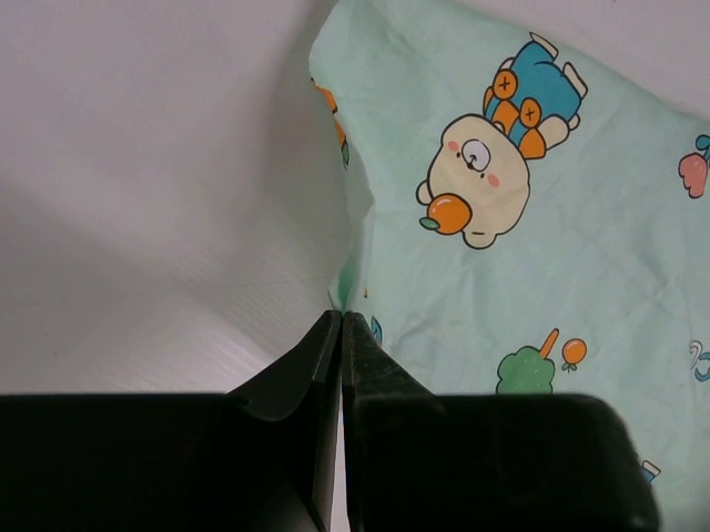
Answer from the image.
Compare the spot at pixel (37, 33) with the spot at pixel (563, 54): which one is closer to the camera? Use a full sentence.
The nearer to the camera, of the spot at pixel (37, 33) and the spot at pixel (563, 54), is the spot at pixel (37, 33).
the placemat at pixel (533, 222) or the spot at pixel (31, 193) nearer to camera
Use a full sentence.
In this photo, of the placemat at pixel (533, 222) and the spot at pixel (31, 193), the one closer to the camera is the spot at pixel (31, 193).
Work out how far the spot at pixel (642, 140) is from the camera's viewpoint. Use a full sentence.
In this image, the depth of the spot at pixel (642, 140) is roughly 268mm.
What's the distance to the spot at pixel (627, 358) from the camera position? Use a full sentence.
The spot at pixel (627, 358) has a depth from the camera of 310mm.
